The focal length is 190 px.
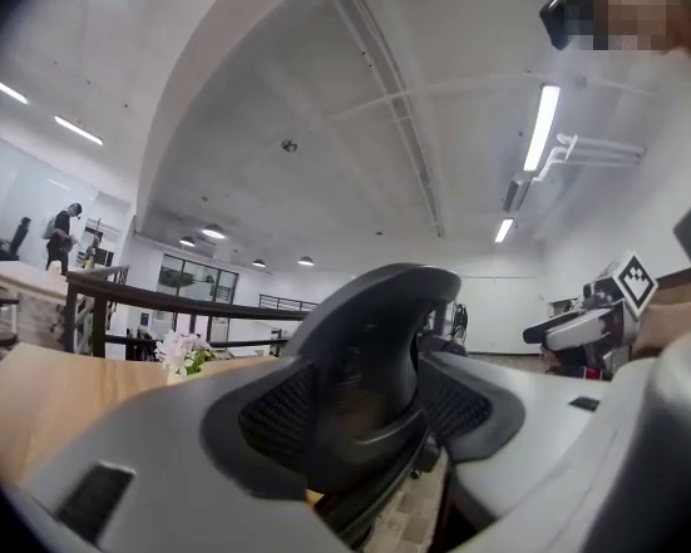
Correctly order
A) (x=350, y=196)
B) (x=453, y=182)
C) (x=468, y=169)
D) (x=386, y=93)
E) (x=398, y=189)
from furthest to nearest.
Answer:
(x=350, y=196), (x=398, y=189), (x=453, y=182), (x=468, y=169), (x=386, y=93)

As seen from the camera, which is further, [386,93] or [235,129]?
[235,129]

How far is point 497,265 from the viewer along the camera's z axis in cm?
406.4

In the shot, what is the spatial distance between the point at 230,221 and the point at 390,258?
5082 mm

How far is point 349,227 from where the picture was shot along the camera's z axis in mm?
5540

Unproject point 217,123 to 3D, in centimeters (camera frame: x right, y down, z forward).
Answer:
(-200.8, -229.3, 209.1)

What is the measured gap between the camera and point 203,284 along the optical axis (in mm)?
5092

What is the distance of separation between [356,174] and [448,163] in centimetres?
158.1

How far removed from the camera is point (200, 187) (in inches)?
147.25

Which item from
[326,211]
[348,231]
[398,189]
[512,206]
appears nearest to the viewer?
[512,206]

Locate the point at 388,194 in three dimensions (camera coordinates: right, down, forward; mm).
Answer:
(865, -1674, 3606)

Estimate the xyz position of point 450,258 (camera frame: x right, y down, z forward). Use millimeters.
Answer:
(2857, -457, 4686)

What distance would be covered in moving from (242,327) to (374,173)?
20.826 feet

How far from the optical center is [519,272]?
12.184ft

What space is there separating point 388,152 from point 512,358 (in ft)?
16.997

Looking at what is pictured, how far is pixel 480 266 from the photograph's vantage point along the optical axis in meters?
4.279

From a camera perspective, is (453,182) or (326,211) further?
(326,211)

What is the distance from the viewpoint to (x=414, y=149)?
223.1 centimetres

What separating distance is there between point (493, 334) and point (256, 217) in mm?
7177

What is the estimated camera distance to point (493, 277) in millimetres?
4060

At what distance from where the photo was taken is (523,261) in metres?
3.692

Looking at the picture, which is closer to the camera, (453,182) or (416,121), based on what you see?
(416,121)

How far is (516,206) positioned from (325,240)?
5.229m
